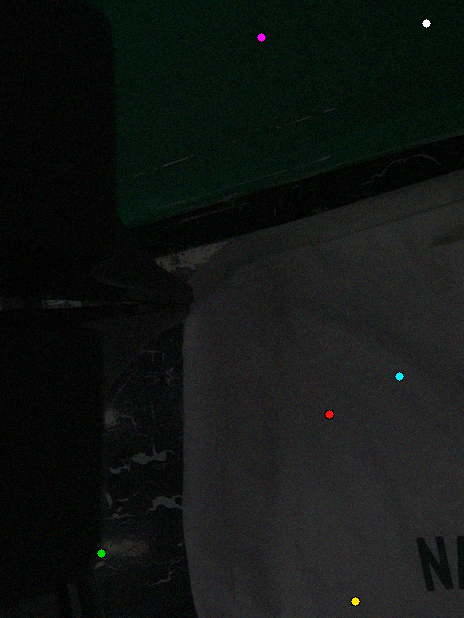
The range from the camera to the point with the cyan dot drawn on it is 8.8 inches.
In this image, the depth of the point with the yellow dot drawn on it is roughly 9.5 inches.
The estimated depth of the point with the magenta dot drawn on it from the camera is 9.5 inches.
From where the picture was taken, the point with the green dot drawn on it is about 12.2 inches away.
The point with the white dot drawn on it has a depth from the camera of 8.3 inches.
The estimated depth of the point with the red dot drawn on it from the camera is 9.5 inches.
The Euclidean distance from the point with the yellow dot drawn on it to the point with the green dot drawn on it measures 7.4 inches.
